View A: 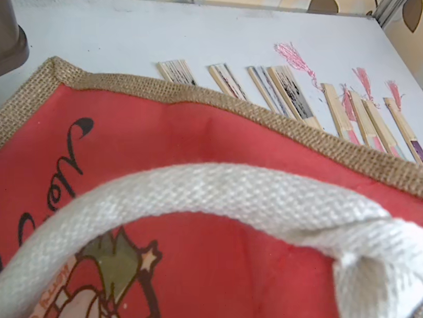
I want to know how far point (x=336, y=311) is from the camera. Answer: 7.3 centimeters
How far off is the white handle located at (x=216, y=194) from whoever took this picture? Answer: 9.4 centimeters
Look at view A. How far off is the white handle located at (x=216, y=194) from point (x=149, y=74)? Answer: 46.7 centimeters
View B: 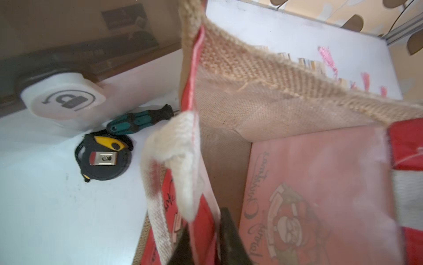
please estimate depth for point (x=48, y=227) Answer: 21.1 centimeters
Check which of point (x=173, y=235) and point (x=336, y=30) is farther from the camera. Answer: point (x=336, y=30)
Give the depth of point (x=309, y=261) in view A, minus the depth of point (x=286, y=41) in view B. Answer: -33.5 centimeters
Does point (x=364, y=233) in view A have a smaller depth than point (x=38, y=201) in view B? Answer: yep
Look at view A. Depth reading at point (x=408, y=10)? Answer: 82.5 centimeters
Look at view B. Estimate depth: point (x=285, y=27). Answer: 42.8 centimeters
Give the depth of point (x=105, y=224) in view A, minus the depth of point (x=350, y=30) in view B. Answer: -43.8 centimeters
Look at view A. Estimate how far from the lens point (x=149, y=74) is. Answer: 53.8 centimeters
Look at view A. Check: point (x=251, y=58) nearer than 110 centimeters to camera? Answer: yep
